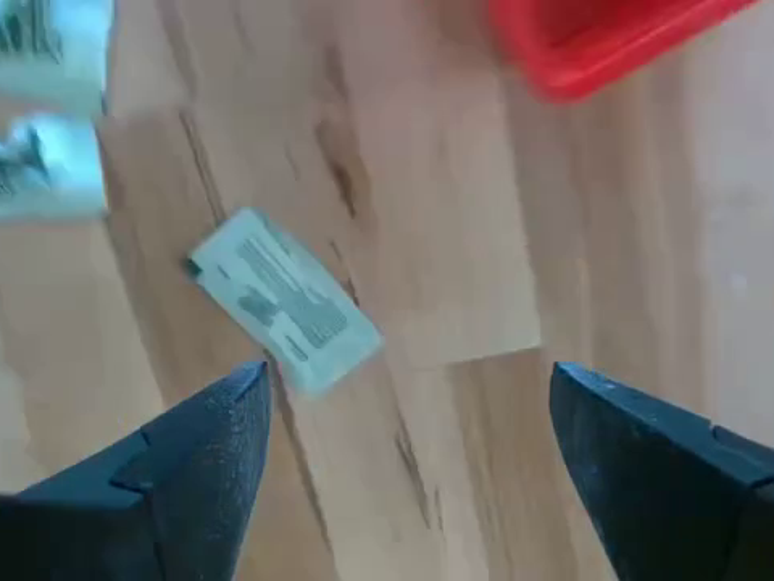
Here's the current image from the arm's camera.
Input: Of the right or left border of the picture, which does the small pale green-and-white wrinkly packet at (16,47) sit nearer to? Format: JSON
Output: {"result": "left"}
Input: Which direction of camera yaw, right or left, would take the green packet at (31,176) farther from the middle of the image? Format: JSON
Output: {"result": "right"}
